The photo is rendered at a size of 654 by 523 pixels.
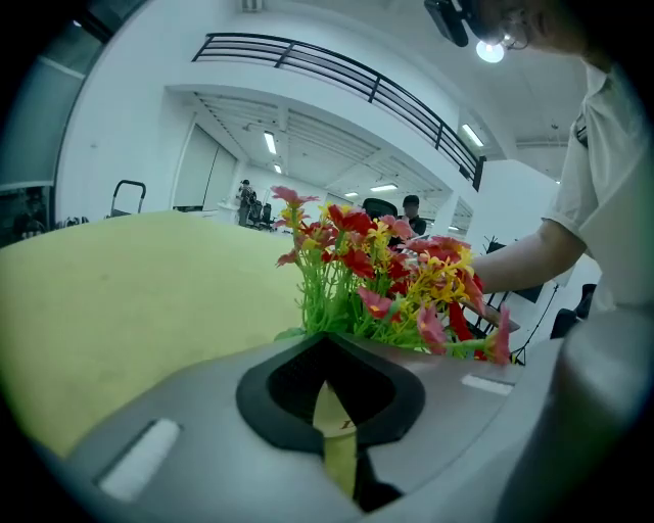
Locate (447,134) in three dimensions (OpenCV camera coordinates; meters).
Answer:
(2.467, -2.521, 2.143)

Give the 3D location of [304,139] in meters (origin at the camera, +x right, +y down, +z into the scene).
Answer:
(-0.493, -2.651, 2.941)

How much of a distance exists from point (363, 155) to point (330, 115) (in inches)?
59.79

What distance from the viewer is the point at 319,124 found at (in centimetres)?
229.0

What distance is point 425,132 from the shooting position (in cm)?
206.9

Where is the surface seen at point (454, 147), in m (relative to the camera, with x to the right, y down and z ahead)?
(2.711, -2.334, 2.275)

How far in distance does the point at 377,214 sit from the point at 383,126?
1.78 metres

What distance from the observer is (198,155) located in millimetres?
2752

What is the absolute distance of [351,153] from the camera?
3101mm

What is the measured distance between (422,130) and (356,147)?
4.401 feet

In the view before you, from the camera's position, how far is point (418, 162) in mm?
2103

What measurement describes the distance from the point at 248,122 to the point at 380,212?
3.74 metres

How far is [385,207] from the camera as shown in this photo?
111.6cm

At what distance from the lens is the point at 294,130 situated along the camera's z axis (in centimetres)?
268.0

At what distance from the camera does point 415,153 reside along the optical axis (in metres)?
2.00

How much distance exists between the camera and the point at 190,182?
113.95 inches
